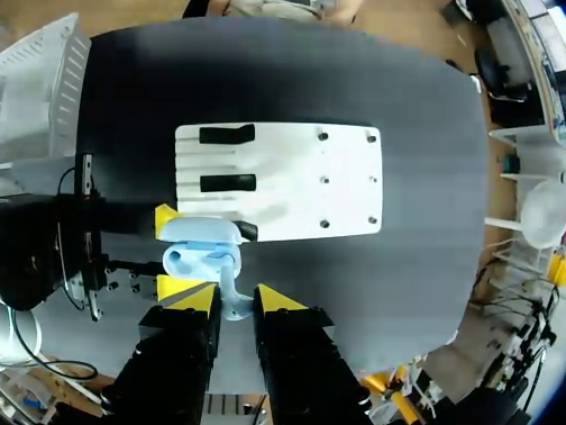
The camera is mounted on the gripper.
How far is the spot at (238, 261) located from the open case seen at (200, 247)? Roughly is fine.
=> About 1 inch
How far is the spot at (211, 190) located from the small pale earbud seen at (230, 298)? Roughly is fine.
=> About 8 inches
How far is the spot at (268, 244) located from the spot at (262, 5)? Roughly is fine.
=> About 26 inches
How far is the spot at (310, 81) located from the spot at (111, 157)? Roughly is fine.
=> About 12 inches
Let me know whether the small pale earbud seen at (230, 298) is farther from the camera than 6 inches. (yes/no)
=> No
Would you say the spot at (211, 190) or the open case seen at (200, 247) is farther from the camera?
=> The spot at (211, 190)
